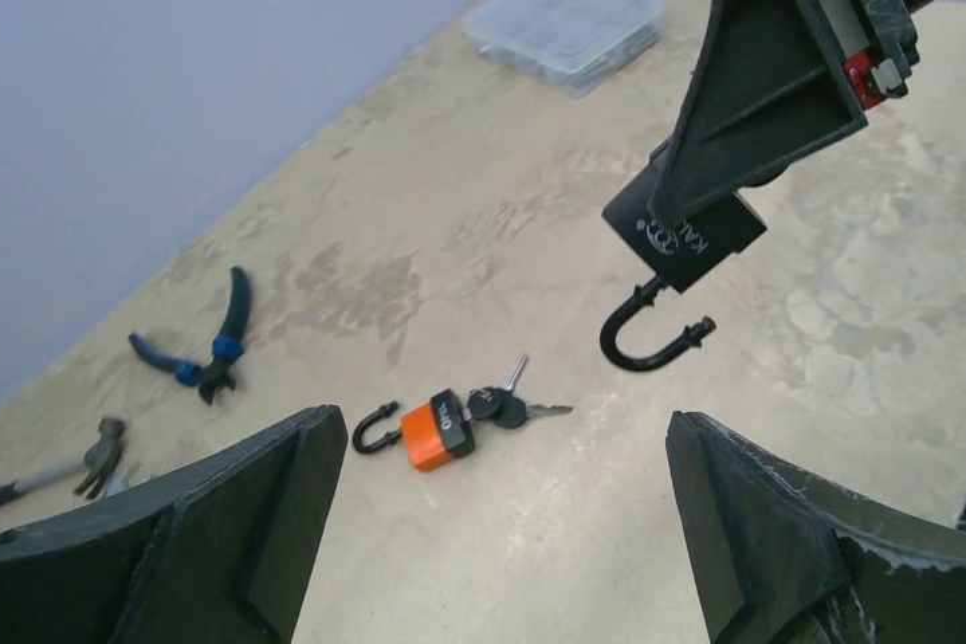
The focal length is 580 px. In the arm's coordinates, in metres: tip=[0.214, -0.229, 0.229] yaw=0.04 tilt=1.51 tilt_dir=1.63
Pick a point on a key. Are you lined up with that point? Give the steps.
Key: pixel (519, 412)
Spot straight below the gripper: (621, 610)
Error right in the image ≈ -0.055 m
Error up in the image ≈ 0.124 m
Image right, in the arm's axes = (cos(yaw), sin(yaw)) = (cos(0.04), sin(0.04)) = (0.999, 0.040)
Image up, in the arm's axes = (-sin(yaw), cos(yaw)) = (-0.040, 0.999)
Move = error right · image right + error up · image up = -0.055 · (0.999, 0.040) + 0.124 · (-0.040, 0.999) = (-0.060, 0.122) m
Goal = tip + move = (0.214, -0.229) + (-0.060, 0.122) = (0.154, -0.107) m
Distance to move = √((-0.060)² + 0.122²) = 0.136 m
Lined up (within 0.02 m)? 0.136 ≥ 0.02, so no
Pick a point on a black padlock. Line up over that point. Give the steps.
Black padlock: pixel (682, 248)
Spot straight below the gripper: (621, 610)
Error right in the image ≈ 0.059 m
Error up in the image ≈ 0.111 m
Image right, in the arm's axes = (cos(yaw), sin(yaw)) = (cos(0.04), sin(0.04)) = (0.999, 0.040)
Image up, in the arm's axes = (-sin(yaw), cos(yaw)) = (-0.040, 0.999)
Move = error right · image right + error up · image up = 0.059 · (0.999, 0.040) + 0.111 · (-0.040, 0.999) = (0.055, 0.113) m
Goal = tip + move = (0.214, -0.229) + (0.055, 0.113) = (0.269, -0.116) m
Distance to move = √(0.055² + 0.113²) = 0.126 m
Lined up before moving (within 0.02 m)? 0.126 ≥ 0.02, so no
